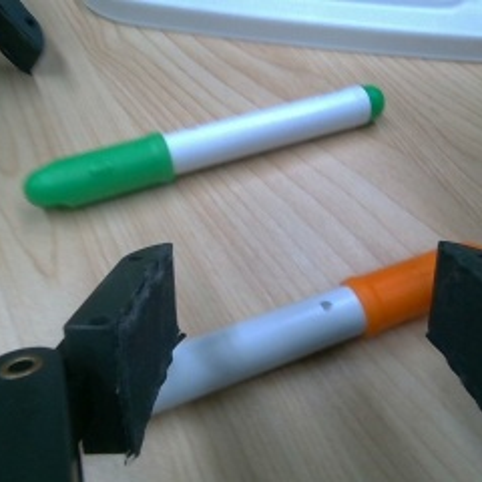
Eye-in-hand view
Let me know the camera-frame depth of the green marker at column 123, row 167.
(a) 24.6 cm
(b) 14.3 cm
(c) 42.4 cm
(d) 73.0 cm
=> (b) 14.3 cm
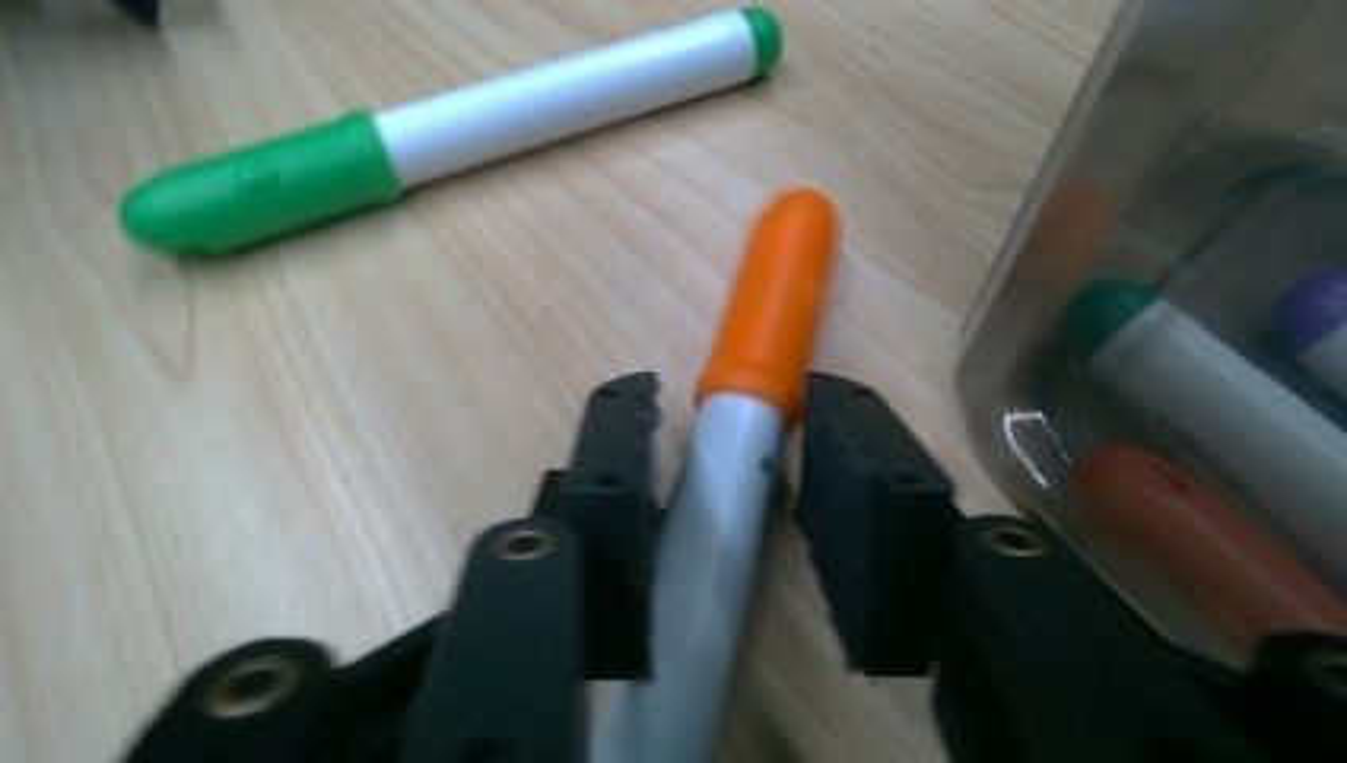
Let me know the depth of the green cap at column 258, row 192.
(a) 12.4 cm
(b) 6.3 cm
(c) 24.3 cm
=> (a) 12.4 cm
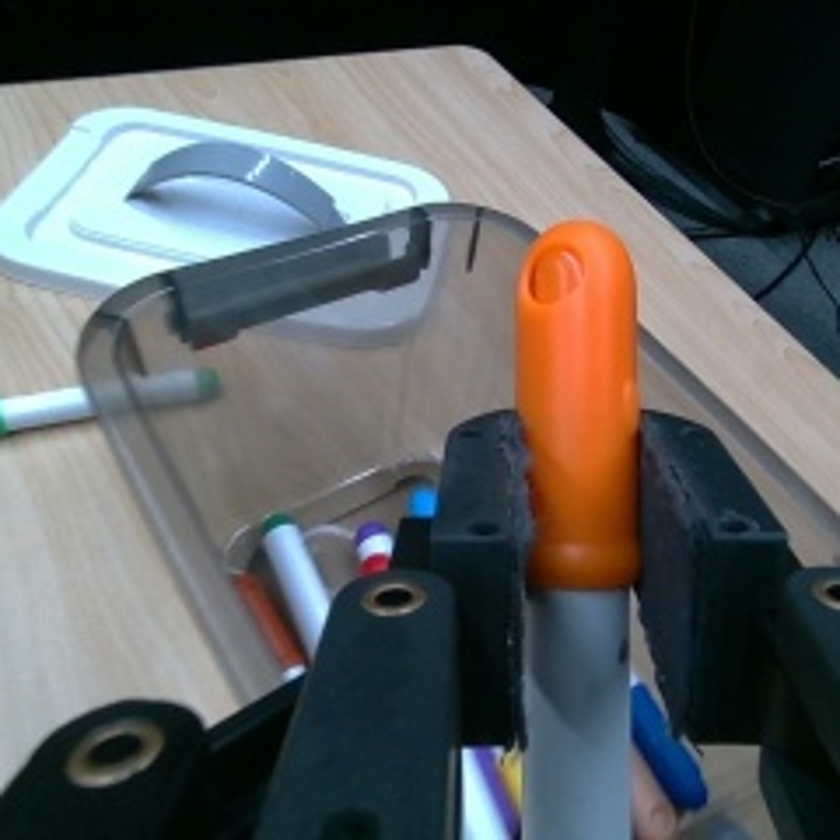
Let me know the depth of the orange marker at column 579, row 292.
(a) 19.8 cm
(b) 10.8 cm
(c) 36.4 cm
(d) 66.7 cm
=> (b) 10.8 cm
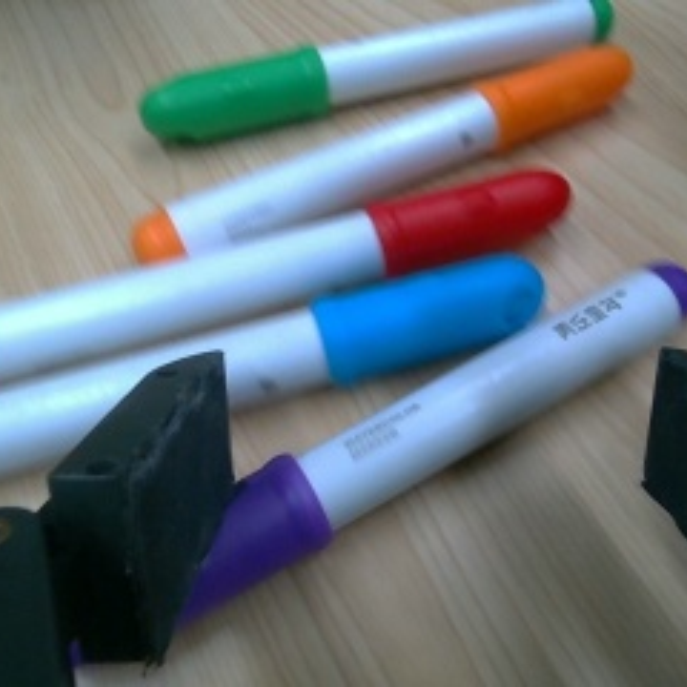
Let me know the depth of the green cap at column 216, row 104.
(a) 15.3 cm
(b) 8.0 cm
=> (a) 15.3 cm
